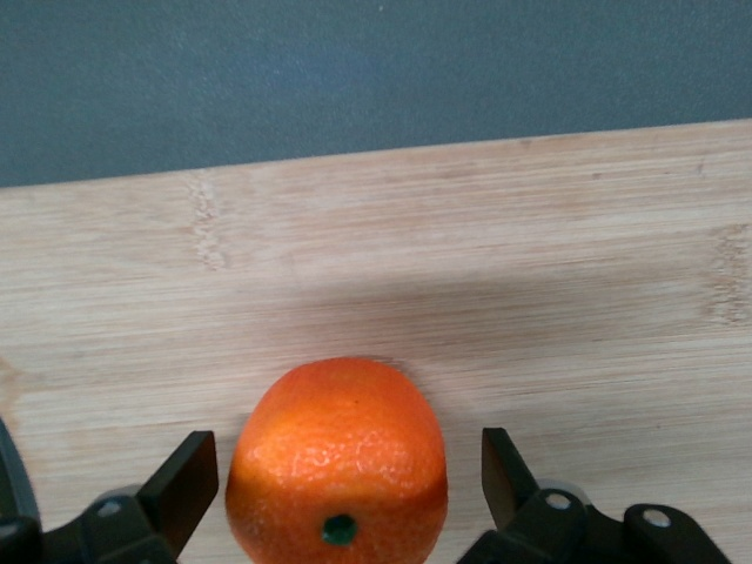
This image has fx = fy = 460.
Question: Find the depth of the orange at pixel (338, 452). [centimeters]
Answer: 12.0 cm

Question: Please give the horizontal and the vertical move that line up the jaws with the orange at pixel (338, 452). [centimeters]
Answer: left: 0.0 cm, up: 2.2 cm

